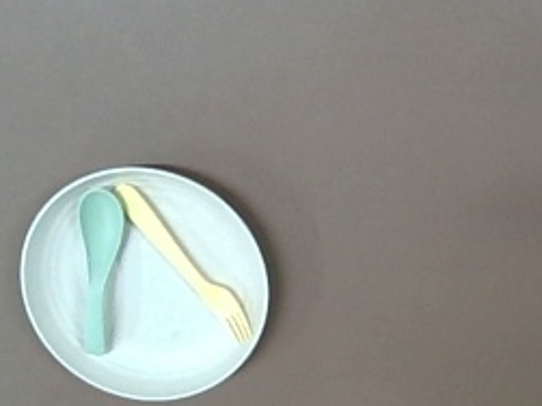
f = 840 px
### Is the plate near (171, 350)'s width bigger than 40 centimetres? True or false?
False.

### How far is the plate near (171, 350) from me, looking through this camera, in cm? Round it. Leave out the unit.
70

